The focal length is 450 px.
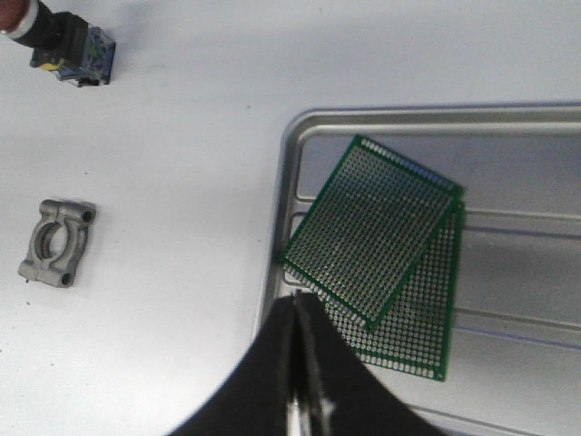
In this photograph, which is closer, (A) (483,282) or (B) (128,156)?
(A) (483,282)

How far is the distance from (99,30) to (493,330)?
303 millimetres

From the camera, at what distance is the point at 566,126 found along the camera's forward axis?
0.202 metres

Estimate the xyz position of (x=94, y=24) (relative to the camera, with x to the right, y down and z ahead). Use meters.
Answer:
(-0.144, -0.137, 0.337)

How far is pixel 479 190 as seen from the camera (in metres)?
0.211

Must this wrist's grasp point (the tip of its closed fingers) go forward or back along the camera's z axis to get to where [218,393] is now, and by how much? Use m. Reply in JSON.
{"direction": "back", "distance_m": 0.043}

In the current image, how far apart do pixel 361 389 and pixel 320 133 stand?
188 mm

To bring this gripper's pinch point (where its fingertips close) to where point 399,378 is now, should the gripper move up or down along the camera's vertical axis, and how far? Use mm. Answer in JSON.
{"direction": "down", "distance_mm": 46}

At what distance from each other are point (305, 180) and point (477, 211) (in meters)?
0.088

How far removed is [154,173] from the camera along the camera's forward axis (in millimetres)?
287

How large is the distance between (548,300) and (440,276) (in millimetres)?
44

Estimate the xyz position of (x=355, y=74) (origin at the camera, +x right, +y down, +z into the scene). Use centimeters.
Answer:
(3.8, -7.4, 25.0)

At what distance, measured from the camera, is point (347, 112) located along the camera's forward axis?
0.238 meters

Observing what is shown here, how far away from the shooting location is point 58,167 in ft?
1.049

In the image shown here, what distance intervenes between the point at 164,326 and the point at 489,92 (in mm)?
215

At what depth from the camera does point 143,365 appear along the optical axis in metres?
0.259

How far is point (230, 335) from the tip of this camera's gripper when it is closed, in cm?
13.7

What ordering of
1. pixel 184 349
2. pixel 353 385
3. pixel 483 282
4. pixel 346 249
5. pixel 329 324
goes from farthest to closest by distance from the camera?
pixel 184 349
pixel 346 249
pixel 483 282
pixel 329 324
pixel 353 385

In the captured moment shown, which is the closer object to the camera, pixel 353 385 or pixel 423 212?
pixel 353 385

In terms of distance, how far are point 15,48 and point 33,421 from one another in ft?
0.928

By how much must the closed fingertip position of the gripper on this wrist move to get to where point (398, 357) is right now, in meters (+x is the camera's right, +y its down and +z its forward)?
(0.048, 0.037, 0.091)

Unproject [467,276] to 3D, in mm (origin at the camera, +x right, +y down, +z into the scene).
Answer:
(82, 31, 205)

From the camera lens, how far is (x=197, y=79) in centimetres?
29.1

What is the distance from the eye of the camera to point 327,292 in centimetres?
22.6

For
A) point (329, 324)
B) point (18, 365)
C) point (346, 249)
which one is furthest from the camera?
point (18, 365)

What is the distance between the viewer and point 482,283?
202mm

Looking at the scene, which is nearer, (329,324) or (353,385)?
(353,385)
